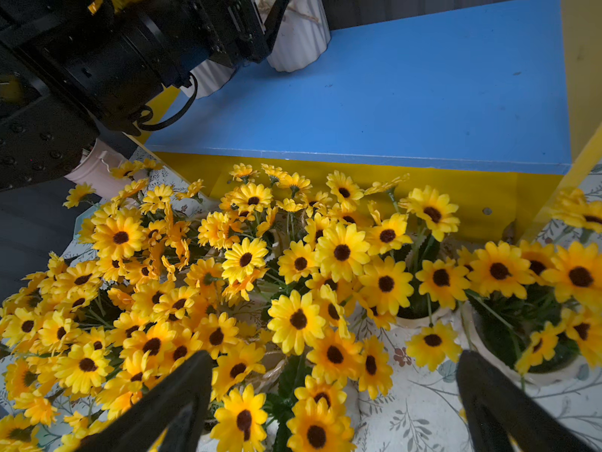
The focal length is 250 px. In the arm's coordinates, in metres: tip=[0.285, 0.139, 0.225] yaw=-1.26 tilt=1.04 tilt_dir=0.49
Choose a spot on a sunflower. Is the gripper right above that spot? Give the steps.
Sunflower: pixel (586, 275)
Going straight down, the gripper lands at: (380, 376)
Offset right in the image: about 0.126 m
Offset up in the image: about 0.047 m
Image right, in the arm's axes = (cos(yaw), sin(yaw)) = (cos(-1.26), sin(-1.26)) = (0.306, -0.952)
Image up, in the arm's axes = (-sin(yaw), cos(yaw)) = (0.952, 0.306)
Move = offset right * image right + offset up * image up = 0.126 * (0.306, -0.952) + 0.047 * (0.952, 0.306) = (0.083, -0.106) m
Goal = tip + move = (0.285, 0.139) + (0.083, -0.106) = (0.368, 0.033) m
Length of the move = sqrt(0.083^2 + (-0.106)^2) = 0.135 m
Lined up (within 0.02 m)? 0.135 >= 0.02, so no
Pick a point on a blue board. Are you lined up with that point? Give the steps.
Blue board: pixel (440, 90)
Going straight down, the gripper lands at: (380, 376)
Offset right in the image: about 0.080 m
Offset up in the image: about 0.221 m
Image right, in the arm's axes = (cos(yaw), sin(yaw)) = (cos(-1.26), sin(-1.26)) = (0.306, -0.952)
Image up, in the arm's axes = (-sin(yaw), cos(yaw)) = (0.952, 0.306)
Move = offset right * image right + offset up * image up = 0.080 * (0.306, -0.952) + 0.221 * (0.952, 0.306) = (0.235, -0.009) m
Goal = tip + move = (0.285, 0.139) + (0.235, -0.009) = (0.520, 0.130) m
Length of the move = sqrt(0.235^2 + (-0.009)^2) = 0.235 m
Lined up (within 0.02 m)? 0.235 >= 0.02, so no
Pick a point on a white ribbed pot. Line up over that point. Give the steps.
White ribbed pot: pixel (302, 40)
Going straight down, the gripper lands at: (380, 376)
Offset right in the image: about -0.059 m
Offset up in the image: about 0.330 m
Image right, in the arm's axes = (cos(yaw), sin(yaw)) = (cos(-1.26), sin(-1.26)) = (0.306, -0.952)
Image up, in the arm's axes = (-sin(yaw), cos(yaw)) = (0.952, 0.306)
Move = offset right * image right + offset up * image up = -0.059 * (0.306, -0.952) + 0.330 * (0.952, 0.306) = (0.296, 0.157) m
Goal = tip + move = (0.285, 0.139) + (0.296, 0.157) = (0.581, 0.296) m
Length of the move = sqrt(0.296^2 + 0.157^2) = 0.335 m
Lined up before the move (within 0.02 m)? 0.335 >= 0.02, so no
